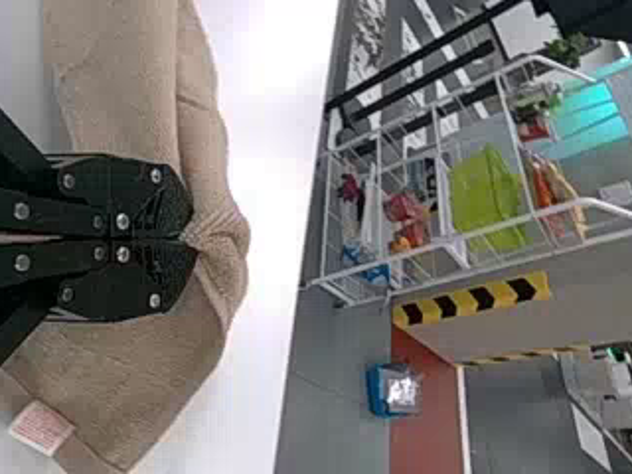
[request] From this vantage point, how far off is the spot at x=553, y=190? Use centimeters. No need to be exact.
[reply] 131 cm.
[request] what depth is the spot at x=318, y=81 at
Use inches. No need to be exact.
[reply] 26 in.
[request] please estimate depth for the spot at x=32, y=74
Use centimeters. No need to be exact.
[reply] 32 cm.
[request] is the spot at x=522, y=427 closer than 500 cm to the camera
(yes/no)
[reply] Yes.
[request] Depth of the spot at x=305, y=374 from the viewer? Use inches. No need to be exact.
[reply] 64 in.
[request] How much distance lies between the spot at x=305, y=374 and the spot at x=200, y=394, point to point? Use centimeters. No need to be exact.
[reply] 135 cm.
